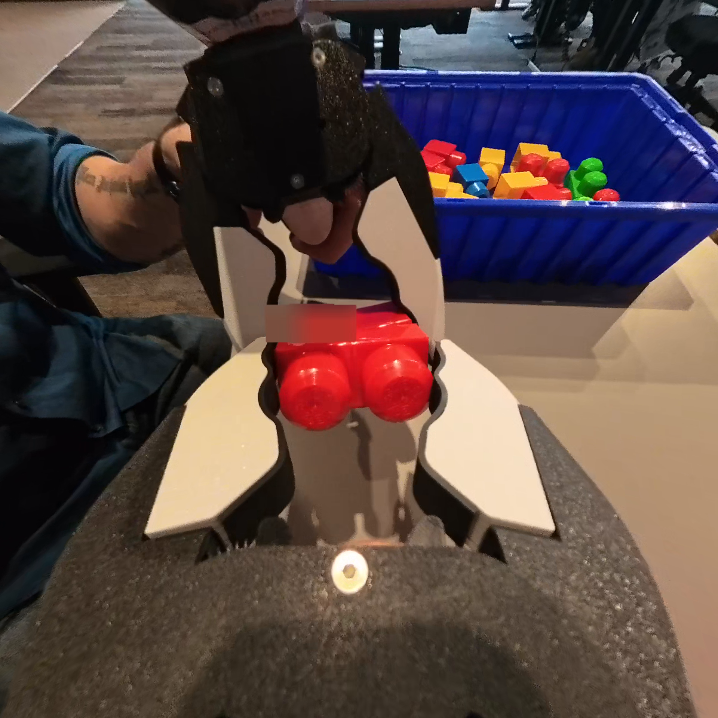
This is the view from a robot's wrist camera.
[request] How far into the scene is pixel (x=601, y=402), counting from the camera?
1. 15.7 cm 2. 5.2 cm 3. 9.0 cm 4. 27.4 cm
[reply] 4. 27.4 cm
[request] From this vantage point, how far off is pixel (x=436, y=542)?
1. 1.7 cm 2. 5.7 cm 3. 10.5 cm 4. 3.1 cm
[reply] 2. 5.7 cm
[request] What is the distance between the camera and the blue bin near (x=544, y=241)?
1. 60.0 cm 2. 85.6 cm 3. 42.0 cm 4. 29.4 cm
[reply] 4. 29.4 cm
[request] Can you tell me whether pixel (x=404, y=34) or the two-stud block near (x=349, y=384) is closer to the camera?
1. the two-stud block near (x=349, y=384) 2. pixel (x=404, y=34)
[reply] 1. the two-stud block near (x=349, y=384)
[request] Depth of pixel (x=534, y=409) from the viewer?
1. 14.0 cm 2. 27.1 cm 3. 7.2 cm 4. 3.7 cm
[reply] 2. 27.1 cm
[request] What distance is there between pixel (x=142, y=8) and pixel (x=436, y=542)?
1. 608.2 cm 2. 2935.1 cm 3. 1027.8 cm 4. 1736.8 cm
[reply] 1. 608.2 cm
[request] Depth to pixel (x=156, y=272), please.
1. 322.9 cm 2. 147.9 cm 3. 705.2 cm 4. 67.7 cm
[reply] 2. 147.9 cm
